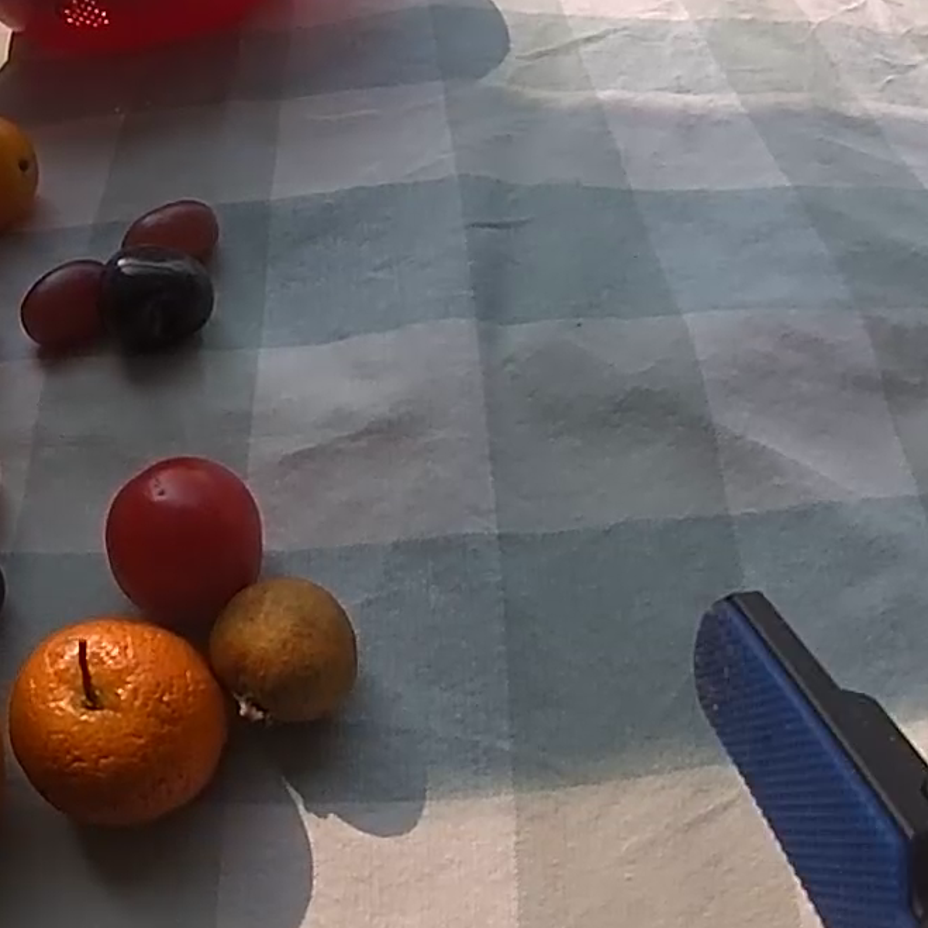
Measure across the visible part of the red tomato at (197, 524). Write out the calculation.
Physical span ≈ 3.1 cm
Endpoints: (125, 592), (242, 482)
Span in the image = √((242 − 125)² + (592 − 482)²) = 161 px
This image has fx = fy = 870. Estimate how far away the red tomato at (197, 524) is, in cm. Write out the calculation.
Distance from the camera = focal length × physical span ÷ span in the image = 870 × 3.1 ÷ 161 = 16.8 cm
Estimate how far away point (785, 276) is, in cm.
21.3
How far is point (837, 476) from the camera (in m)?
0.176
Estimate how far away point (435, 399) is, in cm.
19.6
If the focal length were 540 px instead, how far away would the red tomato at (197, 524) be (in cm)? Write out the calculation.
Distance from the camera = focal length × physical span ÷ span in the image = 540 × 3.1 ÷ 161 = 10.4 cm
